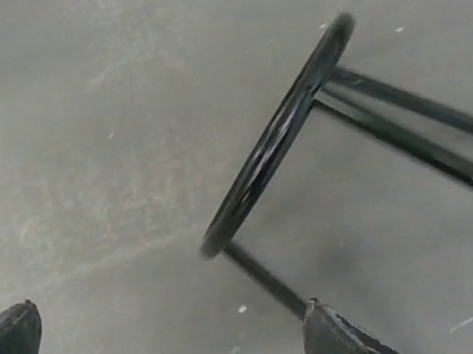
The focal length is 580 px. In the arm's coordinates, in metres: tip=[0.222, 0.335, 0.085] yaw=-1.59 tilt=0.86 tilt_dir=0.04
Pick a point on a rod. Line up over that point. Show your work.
Rod: pixel (361, 84)
Spot straight below the gripper: (186, 288)
Offset right in the picture ≈ 0.064 m
Offset up in the picture ≈ 0.075 m
Picture right, in the arm's axes = (cos(yaw), sin(yaw)) = (cos(-1.59), sin(-1.59)) = (-0.019, -1.000)
Picture up, in the arm's axes = (-sin(yaw), cos(yaw)) = (1.000, -0.019)
Move = offset right * picture right + offset up * picture up = 0.064 * (-0.019, -1.000) + 0.075 * (1.000, -0.019) = (0.074, -0.065) m
Target = tip + move = (0.222, 0.335) + (0.074, -0.065) = (0.296, 0.270) m
Length of the move = sqrt(0.074^2 + (-0.065)^2) = 0.098 m
Lined up already (within 0.02 m)? 0.098 >= 0.02, so no
